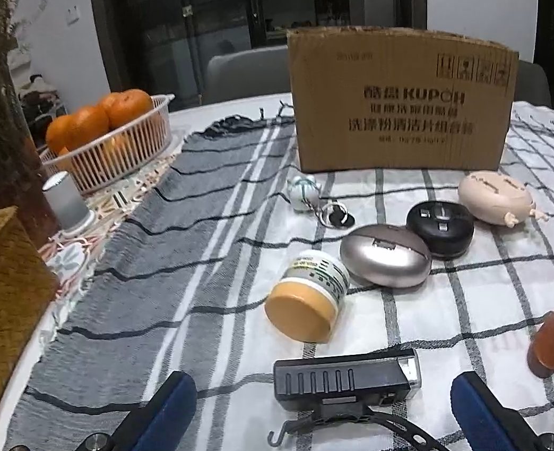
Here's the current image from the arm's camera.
Which of pixel (296, 13) or pixel (379, 158) is the shorter distance from the camera? -> Pixel (379, 158).
Estimate how far from the lens pixel (117, 233) is. (in centimetres) -> 29.0 centimeters.
Q: distance between pixel (296, 13) and pixel (442, 90)? (in centimetres) -> 353.6 centimeters.
Estimate the distance from the camera to pixel (442, 90). (in centimetres) -> 27.3 centimeters.
